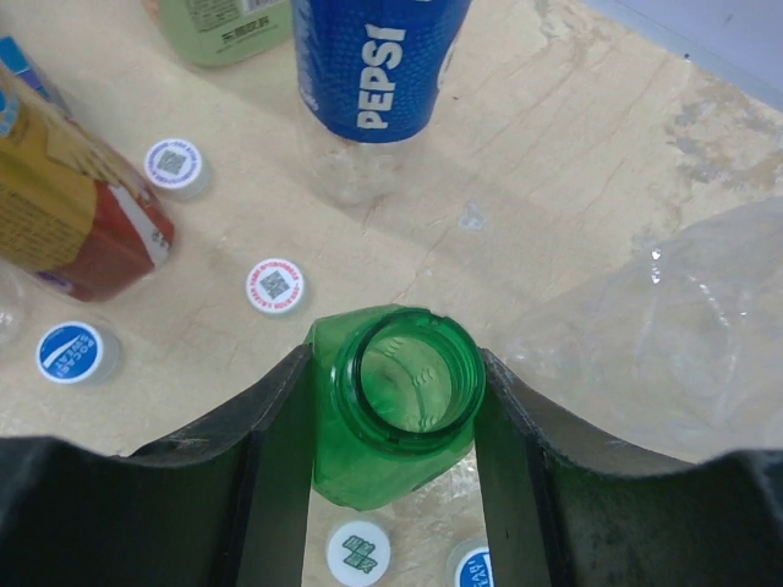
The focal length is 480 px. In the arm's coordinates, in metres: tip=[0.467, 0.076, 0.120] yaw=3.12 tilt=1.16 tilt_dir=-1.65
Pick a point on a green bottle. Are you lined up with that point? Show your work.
Green bottle: at (398, 372)
Spot straight below the gripper: (396, 358)
Error right in the image ≈ -0.002 m
Error up in the image ≈ -0.007 m
Image right, in the arm's axes = (cos(yaw), sin(yaw)) = (cos(3.12), sin(3.12)) = (-1.000, 0.022)
Image up, in the arm's axes = (-sin(yaw), cos(yaw)) = (-0.022, -1.000)
Move = error right × image right + error up × image up = -0.002 × (-1.000, 0.022) + (-0.007) × (-0.022, -1.000) = (0.002, 0.007) m
New position = tip + move = (0.467, 0.076) + (0.002, 0.007) = (0.469, 0.083) m
Length of the move = √(0.002² + 0.007²) = 0.007 m
Lined up (within 0.02 m)? 0.007 < 0.02, so yes
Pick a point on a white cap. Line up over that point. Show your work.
White cap: at (357, 547)
Spot straight below the gripper: (396, 358)
Error right in the image ≈ -0.005 m
Error up in the image ≈ -0.072 m
Image right, in the arm's axes = (cos(yaw), sin(yaw)) = (cos(3.12), sin(3.12)) = (-1.000, 0.022)
Image up, in the arm's axes = (-sin(yaw), cos(yaw)) = (-0.022, -1.000)
Move = error right × image right + error up × image up = -0.005 × (-1.000, 0.022) + (-0.072) × (-0.022, -1.000) = (0.007, 0.072) m
New position = tip + move = (0.467, 0.076) + (0.007, 0.072) = (0.474, 0.148) m
Length of the move = √(0.007² + 0.072²) = 0.072 m
Lined up already (within 0.02 m)? 0.072 ≥ 0.02, so no
